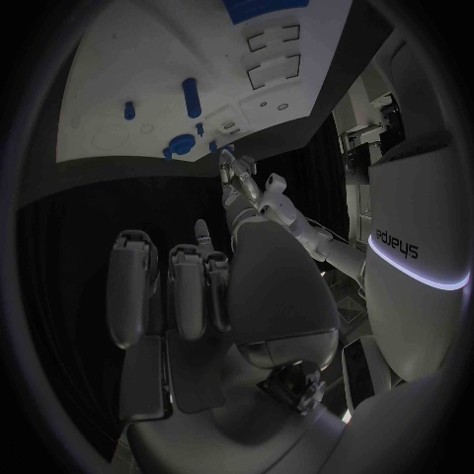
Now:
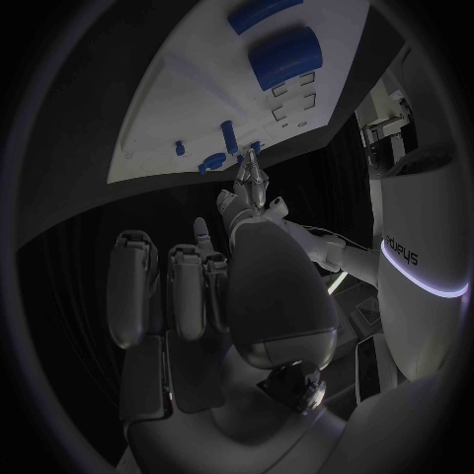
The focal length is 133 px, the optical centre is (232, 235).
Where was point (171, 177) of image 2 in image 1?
[132, 162]
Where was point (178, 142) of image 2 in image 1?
[128, 103]
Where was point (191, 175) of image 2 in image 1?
[155, 162]
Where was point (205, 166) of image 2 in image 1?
[171, 150]
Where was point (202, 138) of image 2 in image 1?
[162, 104]
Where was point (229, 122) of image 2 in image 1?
[193, 81]
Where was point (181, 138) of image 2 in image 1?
[132, 97]
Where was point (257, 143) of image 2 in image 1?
[231, 128]
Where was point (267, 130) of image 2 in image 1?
[242, 110]
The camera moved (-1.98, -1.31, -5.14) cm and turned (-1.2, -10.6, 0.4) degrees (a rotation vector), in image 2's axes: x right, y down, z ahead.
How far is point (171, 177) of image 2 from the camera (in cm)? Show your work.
Match in image 1: (132, 162)
Lens distortion: too large to triangulate
Depth by eye ≈ 34.0 cm
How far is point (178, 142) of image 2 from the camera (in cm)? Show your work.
Match in image 1: (128, 103)
Lens distortion: too large to triangulate
Depth by eye ≈ 16.1 cm
